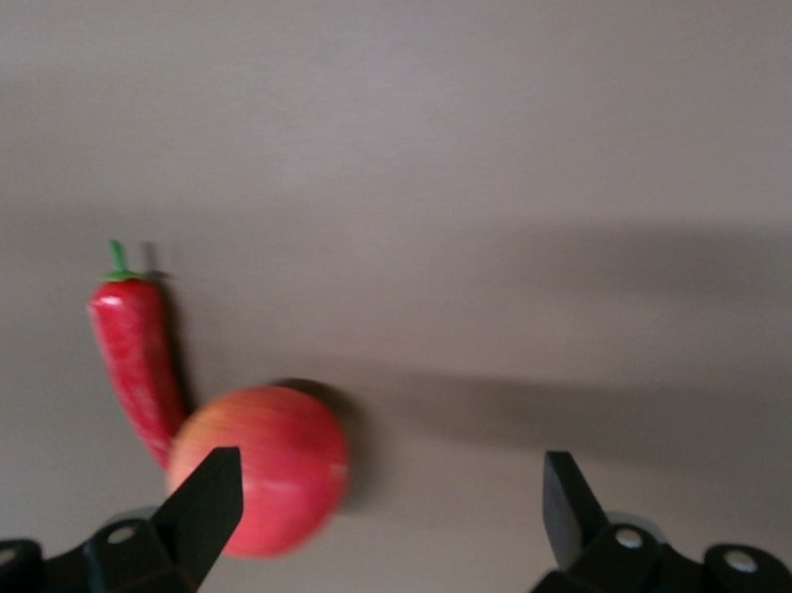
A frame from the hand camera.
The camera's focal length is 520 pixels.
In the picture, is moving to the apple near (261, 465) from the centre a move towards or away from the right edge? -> Away from
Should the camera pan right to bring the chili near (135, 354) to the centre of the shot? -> No
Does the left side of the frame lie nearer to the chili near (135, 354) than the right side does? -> Yes
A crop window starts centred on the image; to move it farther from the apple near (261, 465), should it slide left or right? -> Right
